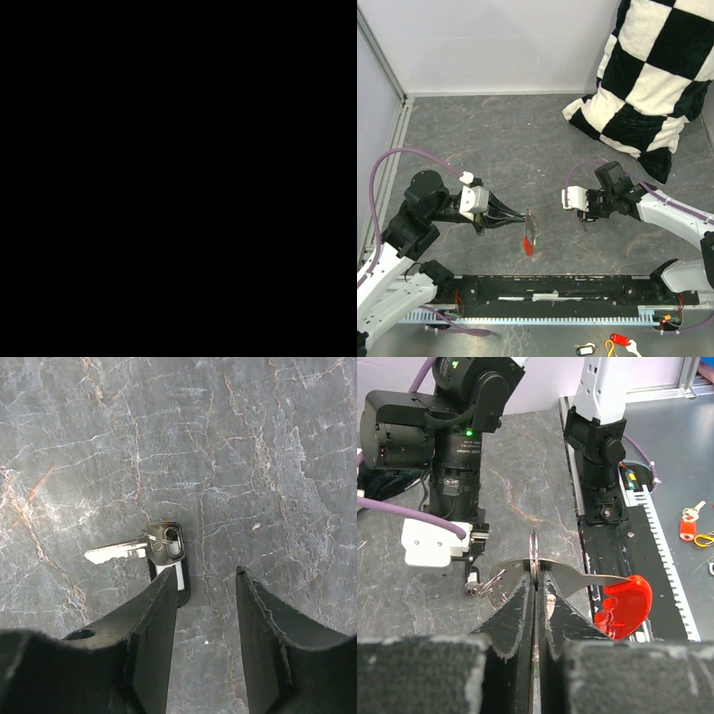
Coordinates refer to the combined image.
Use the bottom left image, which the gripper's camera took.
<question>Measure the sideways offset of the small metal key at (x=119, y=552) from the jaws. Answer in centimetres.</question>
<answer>Left: 4.7 cm.</answer>
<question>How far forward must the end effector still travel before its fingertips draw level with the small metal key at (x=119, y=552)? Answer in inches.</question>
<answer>0.9 in.</answer>
